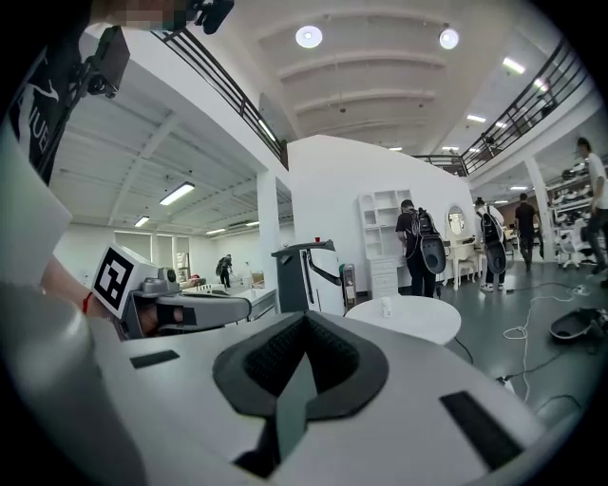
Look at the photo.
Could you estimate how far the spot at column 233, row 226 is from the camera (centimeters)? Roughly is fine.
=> Its depth is about 534 cm.
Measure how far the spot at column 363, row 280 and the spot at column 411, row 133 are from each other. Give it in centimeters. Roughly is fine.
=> About 751 cm, straight-line.
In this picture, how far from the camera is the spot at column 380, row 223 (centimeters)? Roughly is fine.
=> Depth: 247 cm.
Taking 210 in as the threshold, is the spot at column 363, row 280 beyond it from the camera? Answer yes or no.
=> No
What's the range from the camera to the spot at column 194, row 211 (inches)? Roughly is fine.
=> It's 131 in away.
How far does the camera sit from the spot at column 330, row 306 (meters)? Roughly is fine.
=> About 1.38 m.
